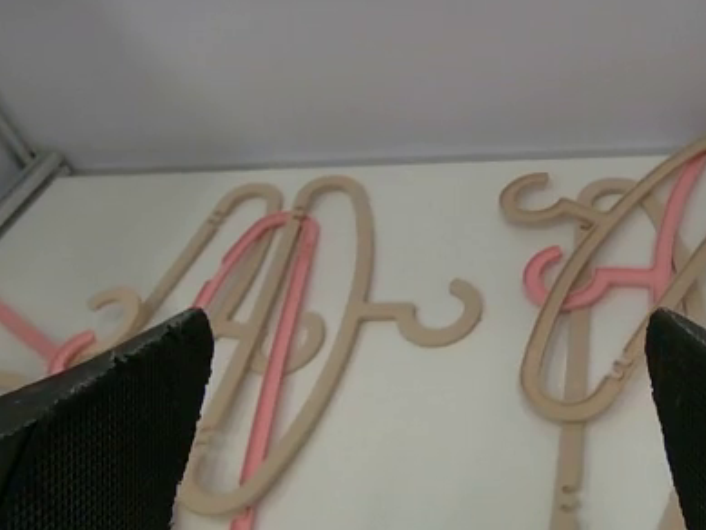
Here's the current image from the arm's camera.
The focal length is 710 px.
Input: Compute the depth of the surface at 305,78 in camera coordinates. Round it. Reply in plain English.
Output: About 84 cm from the camera.
Input: Compute the depth of the surface at 616,256 in camera coordinates. Round it. Reply in plain English.
Output: About 64 cm from the camera.
Input: Compute the depth of the surface at 487,69 in camera coordinates. Round it. Reply in plain English.
Output: About 75 cm from the camera.
